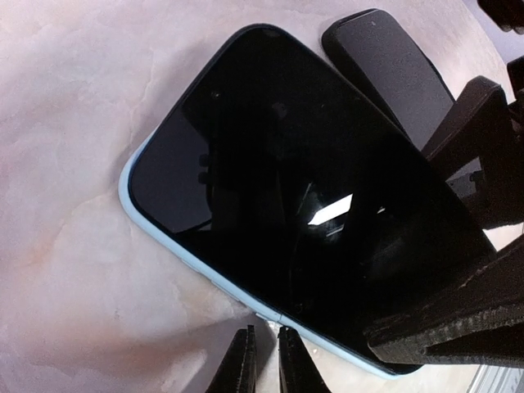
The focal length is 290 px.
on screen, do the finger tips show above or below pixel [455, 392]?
Above
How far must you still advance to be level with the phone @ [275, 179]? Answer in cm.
Roughly 2.4 cm
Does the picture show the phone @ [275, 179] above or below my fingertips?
Above
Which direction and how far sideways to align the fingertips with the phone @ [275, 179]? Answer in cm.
Right: 0.3 cm
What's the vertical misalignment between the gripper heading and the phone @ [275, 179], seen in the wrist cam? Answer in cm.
Up: 5.1 cm
